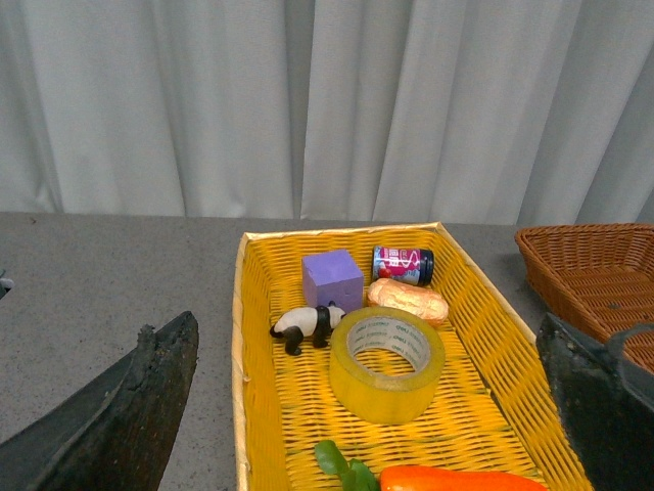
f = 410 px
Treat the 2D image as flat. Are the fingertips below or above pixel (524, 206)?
Below

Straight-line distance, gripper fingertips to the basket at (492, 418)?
35.3 cm

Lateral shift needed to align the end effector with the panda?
Left 3.7 cm

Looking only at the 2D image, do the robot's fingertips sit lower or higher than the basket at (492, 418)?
Higher

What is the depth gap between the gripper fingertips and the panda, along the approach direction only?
25.8 cm

